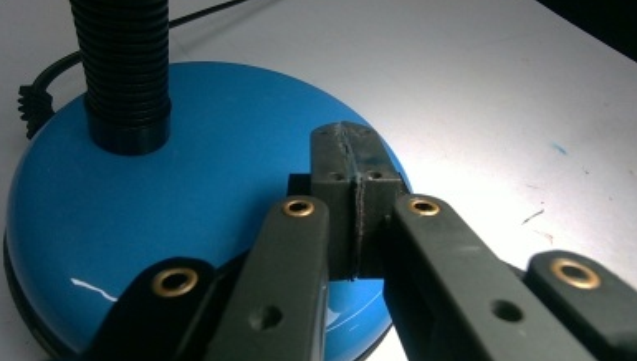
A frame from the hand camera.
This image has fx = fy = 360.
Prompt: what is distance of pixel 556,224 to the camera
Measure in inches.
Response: Roughly 7.7 in.

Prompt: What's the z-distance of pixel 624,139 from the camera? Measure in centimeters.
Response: 29.0 cm, roughly.

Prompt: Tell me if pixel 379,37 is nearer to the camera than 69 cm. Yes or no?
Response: yes

